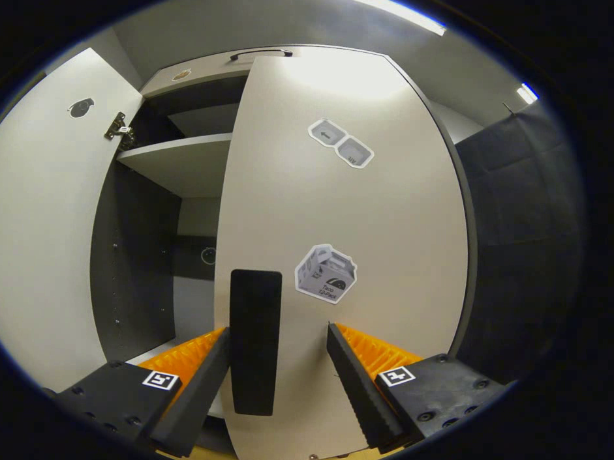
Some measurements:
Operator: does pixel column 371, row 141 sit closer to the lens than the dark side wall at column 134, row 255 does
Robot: yes
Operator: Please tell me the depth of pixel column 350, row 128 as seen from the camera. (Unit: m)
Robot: Pixel column 350, row 128 sits about 0.176 m away.
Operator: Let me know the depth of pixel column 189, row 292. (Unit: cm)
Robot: About 40.8 cm from the camera.
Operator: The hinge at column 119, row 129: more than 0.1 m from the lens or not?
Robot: yes
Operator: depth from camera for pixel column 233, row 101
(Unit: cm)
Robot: Roughly 32.3 cm from the viewpoint.
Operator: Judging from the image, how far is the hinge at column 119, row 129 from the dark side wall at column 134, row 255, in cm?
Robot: About 26.8 cm.
